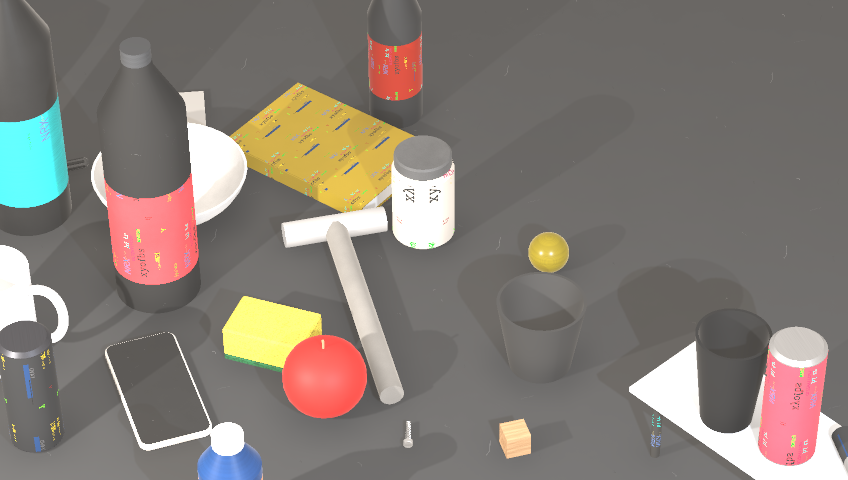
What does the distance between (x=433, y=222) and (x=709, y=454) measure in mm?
405

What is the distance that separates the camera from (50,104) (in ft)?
8.766

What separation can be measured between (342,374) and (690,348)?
33.9 centimetres

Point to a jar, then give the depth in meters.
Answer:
(423, 192), 2.677 meters

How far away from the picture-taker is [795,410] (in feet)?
7.643

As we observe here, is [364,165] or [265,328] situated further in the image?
[364,165]

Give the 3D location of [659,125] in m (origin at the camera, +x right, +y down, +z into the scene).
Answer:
(0.265, -0.129, 2.894)

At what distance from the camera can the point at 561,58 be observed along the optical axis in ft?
9.809

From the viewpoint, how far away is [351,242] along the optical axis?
2.716m

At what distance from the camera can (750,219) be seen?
2770mm

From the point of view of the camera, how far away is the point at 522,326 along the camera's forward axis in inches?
102.73

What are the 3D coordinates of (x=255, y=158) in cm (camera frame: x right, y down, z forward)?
(-18.5, -8.9, 282.7)

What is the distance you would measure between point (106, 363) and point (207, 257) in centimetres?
18.6

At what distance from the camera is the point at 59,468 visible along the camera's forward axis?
2.497 metres

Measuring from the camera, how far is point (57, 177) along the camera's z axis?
2.731m

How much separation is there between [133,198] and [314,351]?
243 mm

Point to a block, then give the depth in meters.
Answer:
(515,438), 2.489 meters

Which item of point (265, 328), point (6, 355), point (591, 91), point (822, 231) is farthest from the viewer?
point (591, 91)

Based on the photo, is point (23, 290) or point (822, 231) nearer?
point (23, 290)
